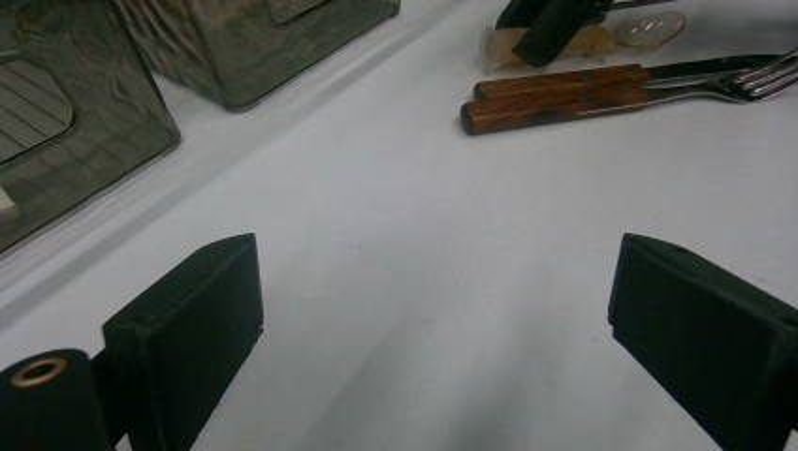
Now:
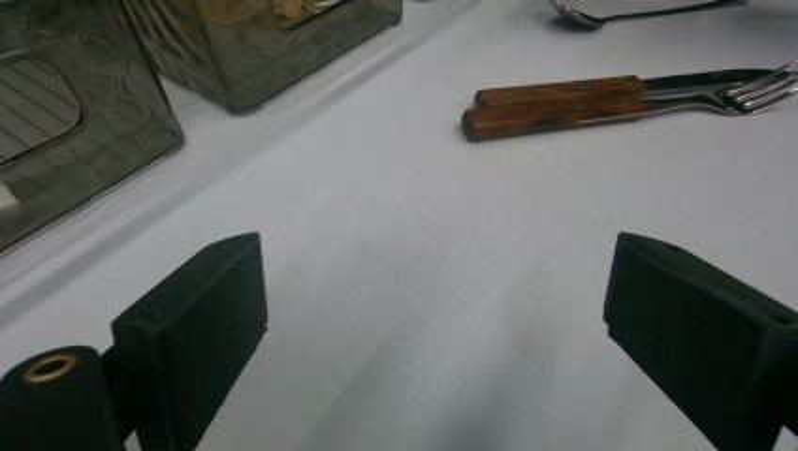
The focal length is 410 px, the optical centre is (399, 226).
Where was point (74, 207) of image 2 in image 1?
[71, 208]
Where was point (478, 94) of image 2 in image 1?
[478, 87]
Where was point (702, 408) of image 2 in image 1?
[705, 409]
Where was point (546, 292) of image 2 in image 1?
[547, 287]
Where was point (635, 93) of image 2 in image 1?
[638, 82]
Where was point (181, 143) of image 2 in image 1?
[177, 142]
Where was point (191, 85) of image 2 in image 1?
[187, 83]
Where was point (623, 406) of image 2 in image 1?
[626, 404]
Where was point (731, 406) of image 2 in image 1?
[734, 408]
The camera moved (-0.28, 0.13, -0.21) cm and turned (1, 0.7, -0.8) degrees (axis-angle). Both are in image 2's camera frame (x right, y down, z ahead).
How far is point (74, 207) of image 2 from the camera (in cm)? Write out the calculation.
Same point in image 1: (71, 208)
Lens distortion: small
Corrected for the turn = (71, 208) rotated by (-1, -0.7, 0.8) degrees = (63, 210)
Disparity in x = 63 - 74 = -11 px
Pixels from centre = 63 - 399 = -336 px
Depth = (focal length * move right - pixels from centre * move ahead) / disparity = (410 * (-0.28) - (-336) * (-0.21)) / (-11) = (-114.8 - 70.56) / (-11) = -185.36 / (-11) = 16.9 cm
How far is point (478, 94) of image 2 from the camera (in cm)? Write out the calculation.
Same point in image 1: (478, 87)
Lens distortion: small
Corrected for the turn = (478, 87) rotated by (-1, -0.7, 0.8) degrees = (474, 96)
Disparity in x = 474 - 478 = -4 px, too small to triangulate
Depth by eye ≈ 21.1 cm
